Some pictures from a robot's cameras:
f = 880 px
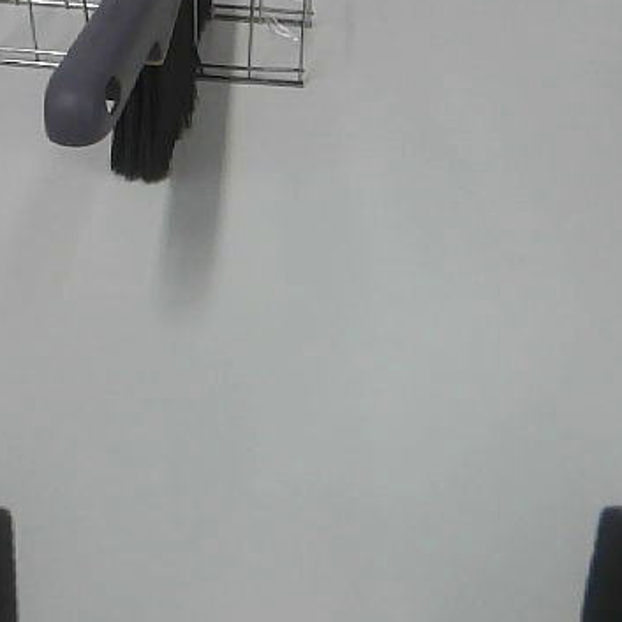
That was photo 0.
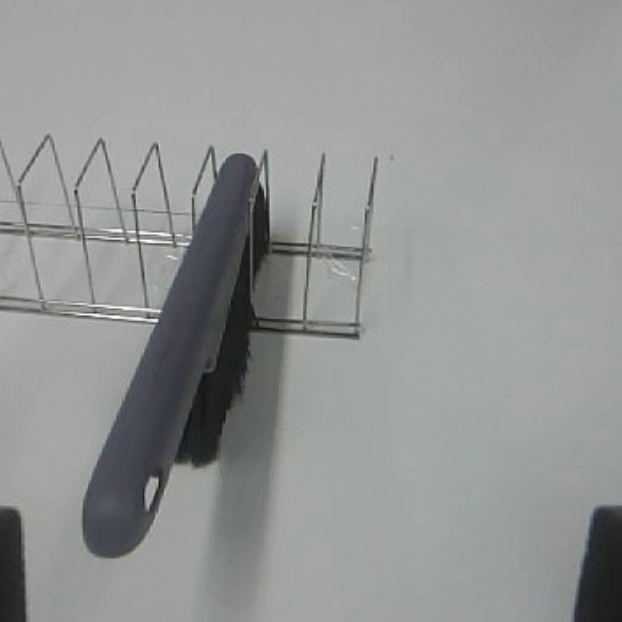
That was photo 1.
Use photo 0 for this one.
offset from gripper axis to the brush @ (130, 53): Left: 7.2 cm and up: 5.0 cm.
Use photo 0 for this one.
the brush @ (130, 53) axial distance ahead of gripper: 32.7 cm.
